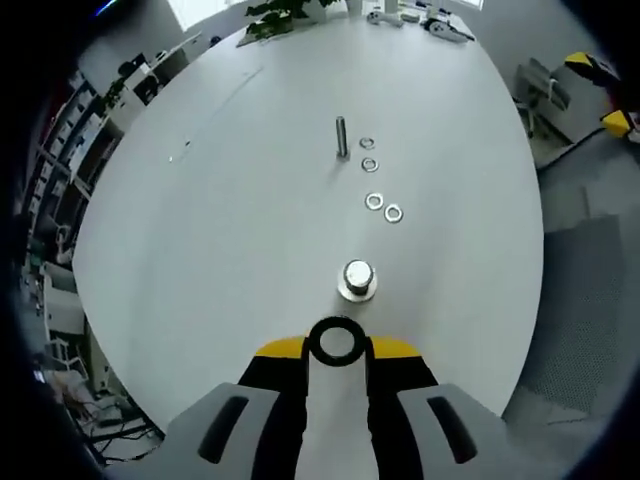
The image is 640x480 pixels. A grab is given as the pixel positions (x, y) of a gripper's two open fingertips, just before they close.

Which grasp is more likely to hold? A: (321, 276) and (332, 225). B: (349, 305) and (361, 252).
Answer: B

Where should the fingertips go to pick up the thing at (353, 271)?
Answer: [[331, 277], [382, 280]]

